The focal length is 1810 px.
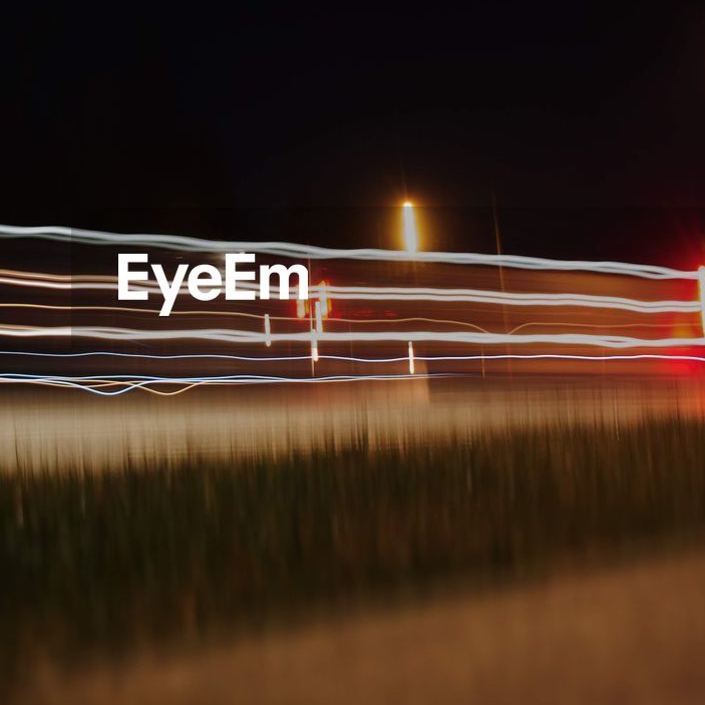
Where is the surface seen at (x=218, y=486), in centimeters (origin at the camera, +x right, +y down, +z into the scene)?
(-91, 91, 1233)

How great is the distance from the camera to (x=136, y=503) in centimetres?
1129

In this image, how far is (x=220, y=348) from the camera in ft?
96.7

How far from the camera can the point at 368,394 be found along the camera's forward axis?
2854 cm

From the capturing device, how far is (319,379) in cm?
3013

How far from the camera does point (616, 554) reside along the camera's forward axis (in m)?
9.79

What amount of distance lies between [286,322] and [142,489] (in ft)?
59.8

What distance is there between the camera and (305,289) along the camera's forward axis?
30324 mm

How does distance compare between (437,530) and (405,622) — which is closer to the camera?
(405,622)

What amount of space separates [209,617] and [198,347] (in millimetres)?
21171

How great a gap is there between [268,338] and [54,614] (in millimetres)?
22283

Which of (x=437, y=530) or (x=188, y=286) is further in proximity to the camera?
(x=188, y=286)

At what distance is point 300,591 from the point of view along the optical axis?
8.51 meters

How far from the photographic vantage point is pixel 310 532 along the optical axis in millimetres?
10090

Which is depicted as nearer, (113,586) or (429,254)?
(113,586)

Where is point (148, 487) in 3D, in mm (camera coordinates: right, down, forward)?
(-1369, 911, 12192)

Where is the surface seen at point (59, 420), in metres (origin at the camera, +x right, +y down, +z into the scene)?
(-3.60, 0.84, 22.22)

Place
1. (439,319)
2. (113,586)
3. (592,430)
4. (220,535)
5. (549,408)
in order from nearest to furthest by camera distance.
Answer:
(113,586) → (220,535) → (592,430) → (549,408) → (439,319)

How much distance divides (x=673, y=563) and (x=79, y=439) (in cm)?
1034

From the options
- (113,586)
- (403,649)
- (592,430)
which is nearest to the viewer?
(403,649)

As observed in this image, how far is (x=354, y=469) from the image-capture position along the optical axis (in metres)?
13.5

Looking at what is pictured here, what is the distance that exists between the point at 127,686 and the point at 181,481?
6.38 m

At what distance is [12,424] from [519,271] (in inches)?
501
